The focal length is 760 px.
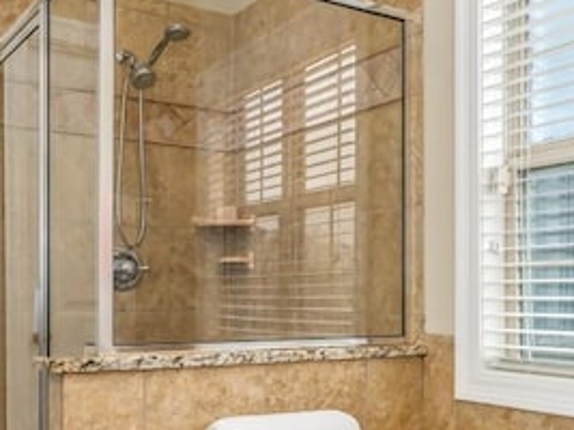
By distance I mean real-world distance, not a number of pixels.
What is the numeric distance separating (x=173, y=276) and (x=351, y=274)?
0.57 m

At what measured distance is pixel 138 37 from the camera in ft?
6.58

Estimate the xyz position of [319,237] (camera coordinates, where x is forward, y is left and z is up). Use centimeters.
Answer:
(226, -10, -7)

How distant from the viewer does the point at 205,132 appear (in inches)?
83.9

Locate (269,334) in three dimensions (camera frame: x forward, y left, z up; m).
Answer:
(2.09, 0.05, -0.33)

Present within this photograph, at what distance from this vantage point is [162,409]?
1814mm

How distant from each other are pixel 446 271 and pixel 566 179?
17.1 inches

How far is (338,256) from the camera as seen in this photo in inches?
89.3

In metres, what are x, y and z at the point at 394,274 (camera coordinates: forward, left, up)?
(2.33, -0.33, -0.18)

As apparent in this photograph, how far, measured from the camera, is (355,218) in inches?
90.9

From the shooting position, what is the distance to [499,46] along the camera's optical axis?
217cm

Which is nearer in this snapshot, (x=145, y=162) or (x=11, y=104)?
(x=145, y=162)

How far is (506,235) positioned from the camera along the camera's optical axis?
2.12m

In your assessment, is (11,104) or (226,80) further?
(11,104)

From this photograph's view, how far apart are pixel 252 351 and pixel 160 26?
87cm

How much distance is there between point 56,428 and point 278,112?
107 cm

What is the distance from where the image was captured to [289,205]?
221cm

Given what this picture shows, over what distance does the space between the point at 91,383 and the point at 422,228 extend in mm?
1096

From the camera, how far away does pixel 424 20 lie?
93.9 inches

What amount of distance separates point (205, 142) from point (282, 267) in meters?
0.40
